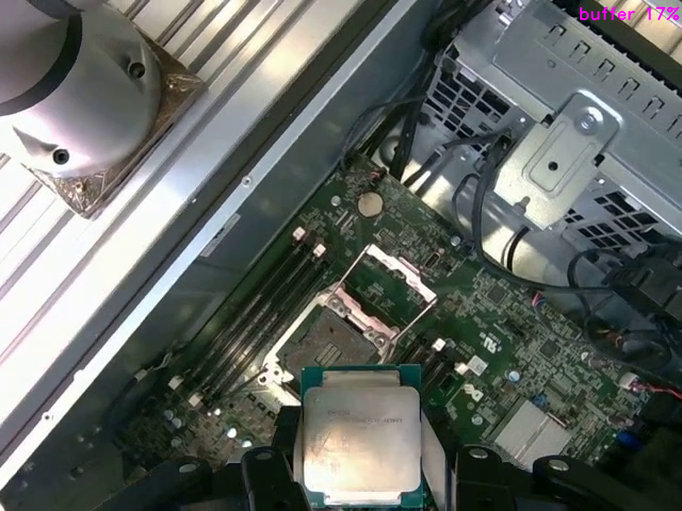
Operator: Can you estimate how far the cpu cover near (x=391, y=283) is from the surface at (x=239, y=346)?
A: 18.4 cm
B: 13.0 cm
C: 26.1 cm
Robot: B
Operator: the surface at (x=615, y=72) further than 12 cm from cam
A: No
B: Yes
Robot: B
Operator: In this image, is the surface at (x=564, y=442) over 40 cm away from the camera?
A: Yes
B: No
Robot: B
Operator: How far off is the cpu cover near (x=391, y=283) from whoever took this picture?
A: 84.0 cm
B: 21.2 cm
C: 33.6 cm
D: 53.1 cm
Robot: C
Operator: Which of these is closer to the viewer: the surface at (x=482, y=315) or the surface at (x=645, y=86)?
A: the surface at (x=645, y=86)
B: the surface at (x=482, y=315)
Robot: A
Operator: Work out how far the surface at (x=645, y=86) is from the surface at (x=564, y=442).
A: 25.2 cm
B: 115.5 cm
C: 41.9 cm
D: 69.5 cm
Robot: A
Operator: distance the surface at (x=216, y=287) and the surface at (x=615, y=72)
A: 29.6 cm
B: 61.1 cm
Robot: A
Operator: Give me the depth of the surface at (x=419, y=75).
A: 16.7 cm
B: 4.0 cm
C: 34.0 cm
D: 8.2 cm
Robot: C
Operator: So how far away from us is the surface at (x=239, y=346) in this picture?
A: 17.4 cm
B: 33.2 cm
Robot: B
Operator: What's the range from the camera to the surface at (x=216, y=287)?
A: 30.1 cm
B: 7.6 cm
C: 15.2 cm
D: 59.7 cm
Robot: A
